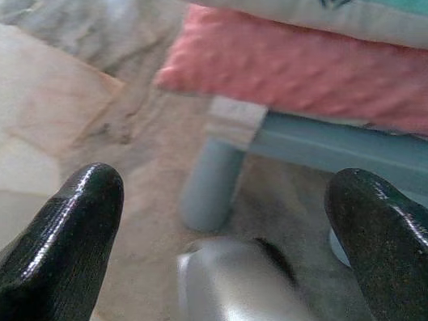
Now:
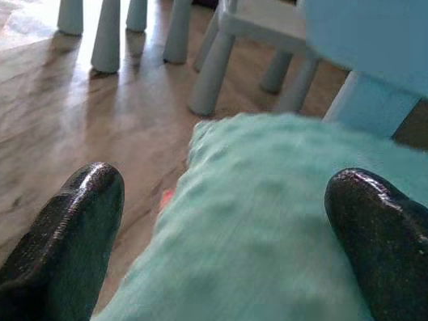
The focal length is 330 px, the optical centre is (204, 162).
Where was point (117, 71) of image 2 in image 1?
out of view
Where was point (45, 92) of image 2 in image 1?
out of view
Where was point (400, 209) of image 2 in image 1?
on the gripper
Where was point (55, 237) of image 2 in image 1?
on the gripper
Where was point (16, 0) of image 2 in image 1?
out of view
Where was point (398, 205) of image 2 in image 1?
on the gripper
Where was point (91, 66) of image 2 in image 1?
out of view
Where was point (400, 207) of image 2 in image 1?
on the gripper
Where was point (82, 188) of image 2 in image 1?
on the gripper
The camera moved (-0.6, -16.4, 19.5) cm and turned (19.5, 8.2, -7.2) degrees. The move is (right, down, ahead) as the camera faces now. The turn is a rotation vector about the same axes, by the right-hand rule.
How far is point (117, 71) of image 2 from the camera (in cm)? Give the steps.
In image 1: out of view, so can't triangulate
Depth ≈ 103.4 cm
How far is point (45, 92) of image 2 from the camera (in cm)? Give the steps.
In image 1: out of view, so can't triangulate
Depth ≈ 87.6 cm
